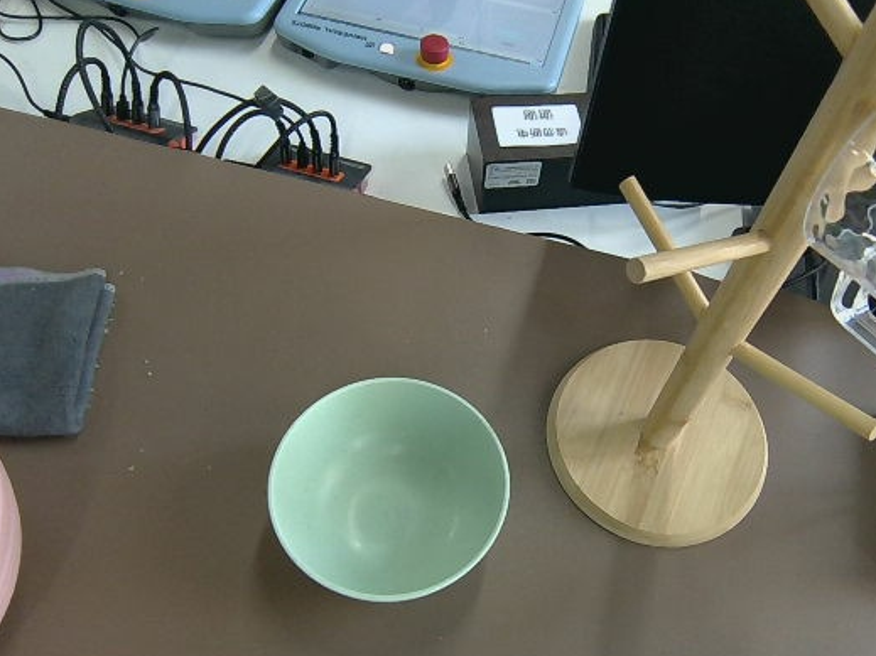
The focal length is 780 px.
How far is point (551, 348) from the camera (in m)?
0.561
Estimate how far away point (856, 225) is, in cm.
27.9
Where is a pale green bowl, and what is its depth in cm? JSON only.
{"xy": [392, 473], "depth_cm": 48.6}
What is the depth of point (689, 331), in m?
0.580
